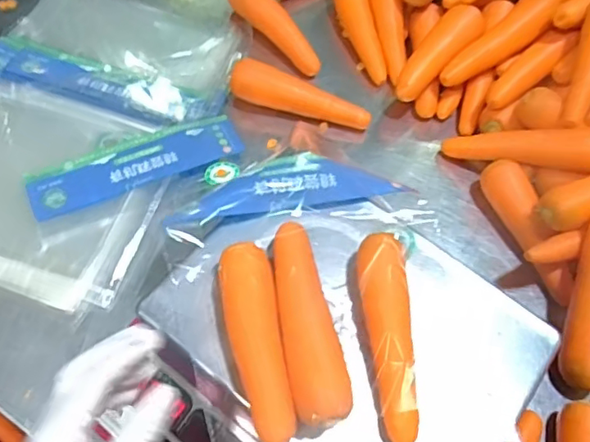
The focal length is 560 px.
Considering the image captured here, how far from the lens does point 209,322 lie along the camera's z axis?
45.9cm

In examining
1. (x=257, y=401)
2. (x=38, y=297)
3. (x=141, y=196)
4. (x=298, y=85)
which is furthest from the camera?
(x=298, y=85)

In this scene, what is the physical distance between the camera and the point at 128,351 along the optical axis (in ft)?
1.163

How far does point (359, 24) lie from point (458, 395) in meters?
0.515

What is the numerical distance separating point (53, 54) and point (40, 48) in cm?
2.1

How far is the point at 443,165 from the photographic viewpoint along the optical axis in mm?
697

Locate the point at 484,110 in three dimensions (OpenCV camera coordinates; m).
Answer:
(0.238, -0.138, 0.704)

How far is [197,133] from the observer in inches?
26.12

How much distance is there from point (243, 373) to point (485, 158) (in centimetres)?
40.6

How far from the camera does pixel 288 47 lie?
742 mm

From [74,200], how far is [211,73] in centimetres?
25.1

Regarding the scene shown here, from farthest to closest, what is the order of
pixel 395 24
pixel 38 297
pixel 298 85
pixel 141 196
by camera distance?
pixel 395 24 → pixel 298 85 → pixel 141 196 → pixel 38 297

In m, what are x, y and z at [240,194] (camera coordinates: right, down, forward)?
(-0.050, -0.024, 0.511)

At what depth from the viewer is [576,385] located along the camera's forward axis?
55.6 cm

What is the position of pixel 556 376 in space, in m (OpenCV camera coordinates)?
(0.267, 0.159, 0.575)

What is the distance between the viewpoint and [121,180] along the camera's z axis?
627 mm

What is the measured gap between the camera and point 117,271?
22.84 inches

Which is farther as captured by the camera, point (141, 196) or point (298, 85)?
point (298, 85)

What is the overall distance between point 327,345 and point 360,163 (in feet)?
1.069

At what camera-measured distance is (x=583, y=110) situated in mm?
631

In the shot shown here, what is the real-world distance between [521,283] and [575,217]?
0.316ft

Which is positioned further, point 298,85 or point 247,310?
point 298,85
